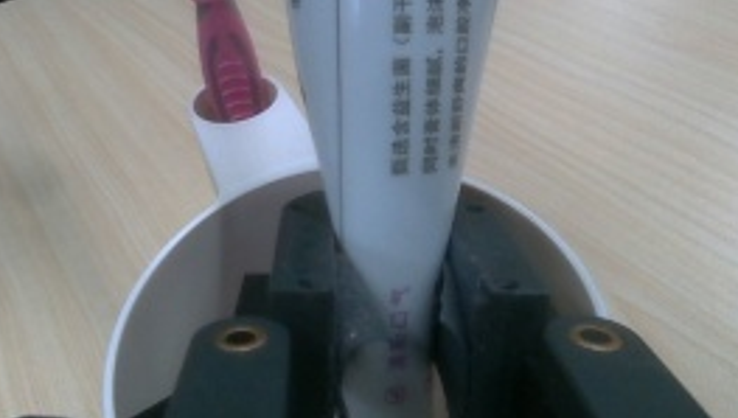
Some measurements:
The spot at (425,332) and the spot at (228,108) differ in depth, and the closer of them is the spot at (425,332).
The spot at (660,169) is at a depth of 26 centimetres.
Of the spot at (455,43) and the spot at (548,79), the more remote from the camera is the spot at (548,79).
